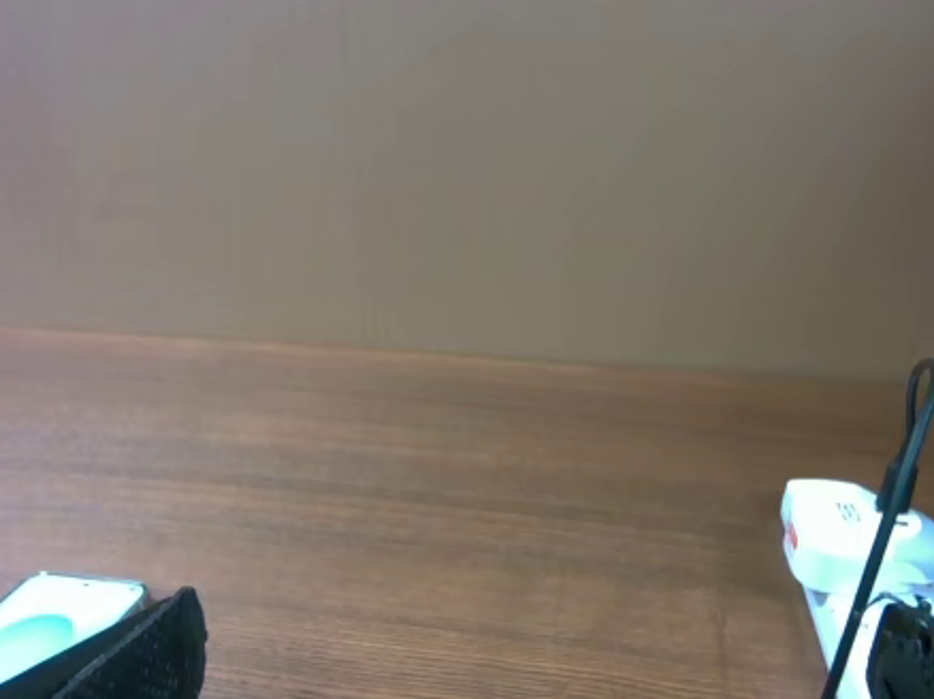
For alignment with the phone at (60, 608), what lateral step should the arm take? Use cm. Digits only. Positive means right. -23.6
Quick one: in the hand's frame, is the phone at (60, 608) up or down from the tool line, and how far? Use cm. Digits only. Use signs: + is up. -16.9
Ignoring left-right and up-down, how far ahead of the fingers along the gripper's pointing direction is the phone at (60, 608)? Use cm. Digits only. 18.6
